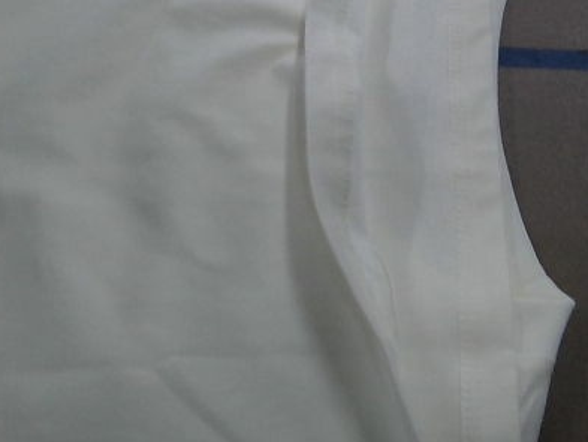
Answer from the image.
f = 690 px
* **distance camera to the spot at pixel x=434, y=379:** 0.237 metres
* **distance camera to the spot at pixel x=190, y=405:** 0.245 metres
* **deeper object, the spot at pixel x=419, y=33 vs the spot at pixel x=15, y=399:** The spot at pixel x=419, y=33
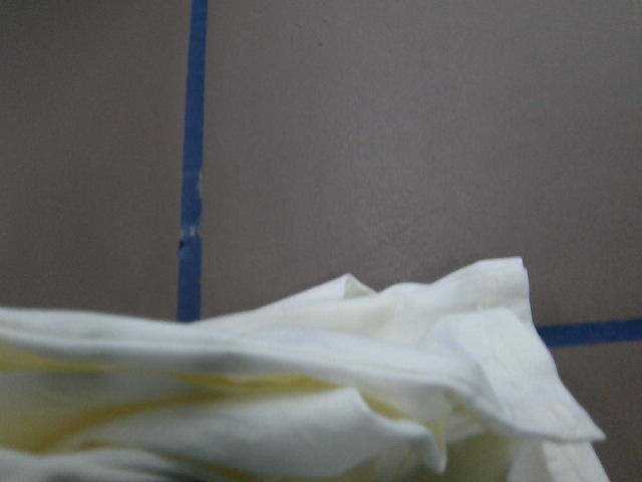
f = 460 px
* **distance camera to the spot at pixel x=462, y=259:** 0.221 metres
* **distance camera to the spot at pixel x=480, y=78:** 0.282 metres
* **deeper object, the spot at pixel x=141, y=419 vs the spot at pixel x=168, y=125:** The spot at pixel x=168, y=125
